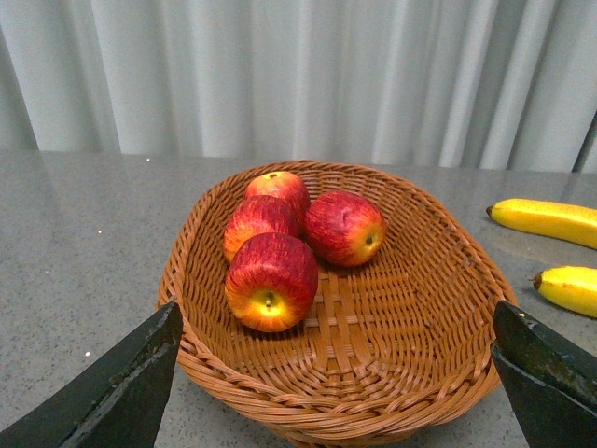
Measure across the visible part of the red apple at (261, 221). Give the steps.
Actual span ≈ 6.3 cm
Endpoints: (224, 235), (292, 210)
Span in pixels = √((292 - 224)² + (235 - 210)²) = 72 px
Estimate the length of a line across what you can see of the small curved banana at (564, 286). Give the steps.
Actual span ≈ 3.6 cm
Endpoints: (564, 266), (564, 307)
Span in pixels = 307 - 266 = 41 px
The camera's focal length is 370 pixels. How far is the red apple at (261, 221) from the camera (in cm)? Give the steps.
Distance = focal length × actual span / span in pixels = 370 × 6.3 / 72 = 32.4 cm
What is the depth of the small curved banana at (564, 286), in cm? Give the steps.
Distance = focal length × actual span / span in pixels = 370 × 3.6 / 41 = 32.5 cm
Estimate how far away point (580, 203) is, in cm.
53.9
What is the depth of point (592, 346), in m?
0.298
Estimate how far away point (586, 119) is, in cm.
60.5
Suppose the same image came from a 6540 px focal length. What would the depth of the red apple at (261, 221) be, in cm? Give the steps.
Distance = focal length × actual span / span in pixels = 6540 × 6.3 / 72 = 572.2 cm
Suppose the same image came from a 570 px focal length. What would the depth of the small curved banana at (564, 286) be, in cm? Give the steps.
Distance = focal length × actual span / span in pixels = 570 × 3.6 / 41 = 50.0 cm
